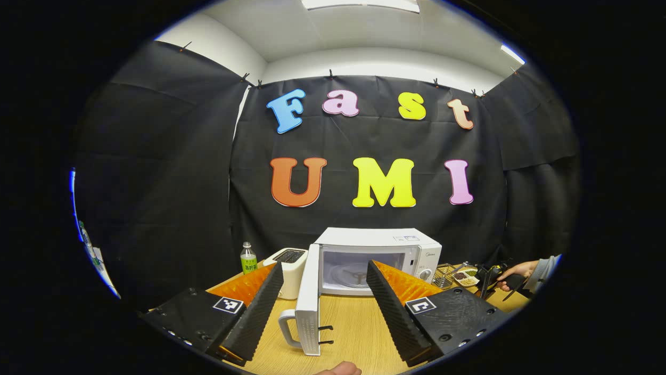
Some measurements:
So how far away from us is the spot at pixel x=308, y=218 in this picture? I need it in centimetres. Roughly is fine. 85 cm
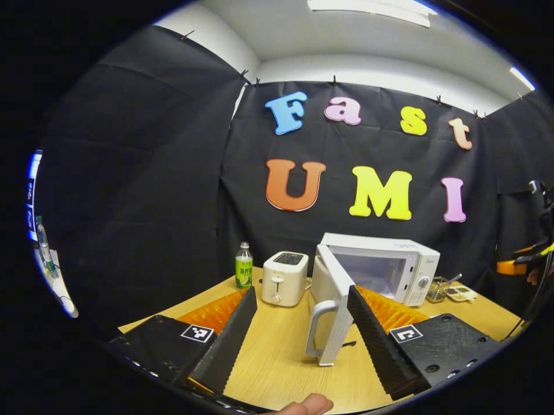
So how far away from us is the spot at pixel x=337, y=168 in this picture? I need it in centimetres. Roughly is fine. 91 cm
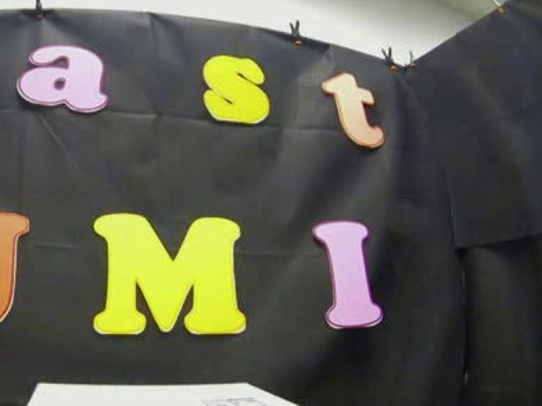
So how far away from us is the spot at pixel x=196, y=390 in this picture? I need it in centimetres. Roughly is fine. 70 cm
